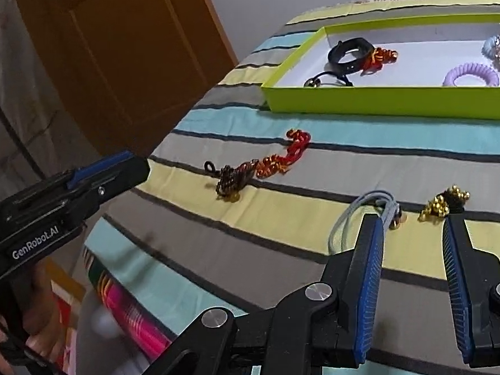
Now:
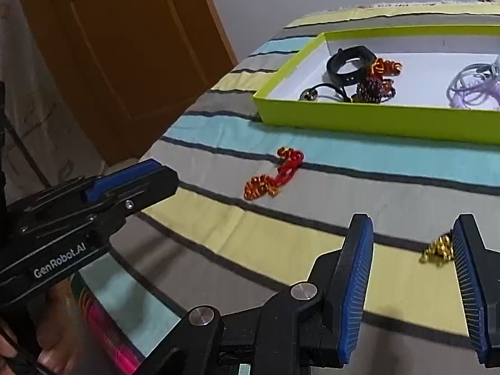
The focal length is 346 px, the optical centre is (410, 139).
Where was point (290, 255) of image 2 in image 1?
[301, 223]
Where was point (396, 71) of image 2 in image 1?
[393, 59]
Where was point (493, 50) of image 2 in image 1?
[481, 36]
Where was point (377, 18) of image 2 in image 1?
[373, 12]
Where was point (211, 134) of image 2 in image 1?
[221, 124]
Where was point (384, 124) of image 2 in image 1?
[383, 105]
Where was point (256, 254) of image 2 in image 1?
[270, 224]
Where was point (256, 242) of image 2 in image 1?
[269, 214]
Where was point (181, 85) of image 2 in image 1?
[183, 86]
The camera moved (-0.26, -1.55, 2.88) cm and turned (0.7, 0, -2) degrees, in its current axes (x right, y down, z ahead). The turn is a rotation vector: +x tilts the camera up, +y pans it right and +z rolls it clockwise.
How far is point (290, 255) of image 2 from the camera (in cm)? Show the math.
Match in image 1: (301, 223)
Lens distortion: too large to triangulate
Depth by eye ≈ 21.1 cm
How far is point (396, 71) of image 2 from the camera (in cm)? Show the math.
Match in image 1: (393, 59)
Lens distortion: small
Corrected for the turn = (393, 59) rotated by (-0.7, 0, 2) degrees = (396, 63)
Shift in y = 63 - 71 = -8 px, too small to triangulate
Depth by eye ≈ 35.4 cm
